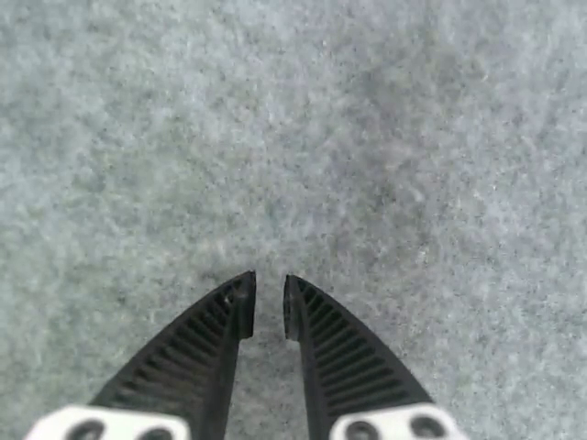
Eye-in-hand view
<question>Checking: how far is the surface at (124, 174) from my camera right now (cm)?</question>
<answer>It's roughly 12.5 cm from the lens.</answer>
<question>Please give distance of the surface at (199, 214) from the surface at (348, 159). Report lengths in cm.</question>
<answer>Estimated: 5.3 cm.</answer>
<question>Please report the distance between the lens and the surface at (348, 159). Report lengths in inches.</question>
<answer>About 5.6 in.</answer>
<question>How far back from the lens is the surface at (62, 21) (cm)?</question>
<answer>Estimated at 12.2 cm.</answer>
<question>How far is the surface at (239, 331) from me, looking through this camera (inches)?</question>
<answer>It's 4.5 in away.</answer>
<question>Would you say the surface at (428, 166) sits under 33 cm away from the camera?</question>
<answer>yes</answer>
